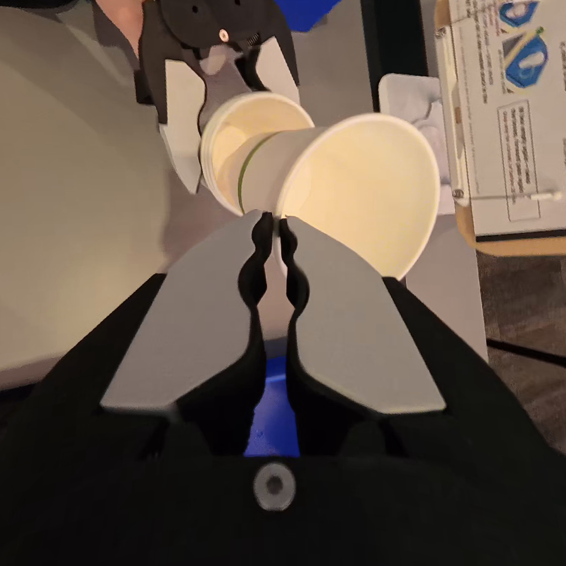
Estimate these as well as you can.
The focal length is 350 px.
Give the depth of pixel <203, 223> relative to the camera. Answer in inches. Just the number. 17.1
Find out if pixel <402, 317> is farther than 1.5 in from the camera Yes.
how about pixel <60, 310>, is it farther than 9 in from the camera Yes.
Tell me the distance between the camera and pixel <14, 342>. Answer in inches. Just the number. 14.7
Which has the larger distance to the camera, pixel <344, 60> or pixel <139, 131>? pixel <344, 60>
Distance of pixel <466, 106> from the lens? Answer in inches. Just the number. 15.1
distance from pixel <60, 310> to pixel <466, 106>? Answer in inches. Just the number. 20.3
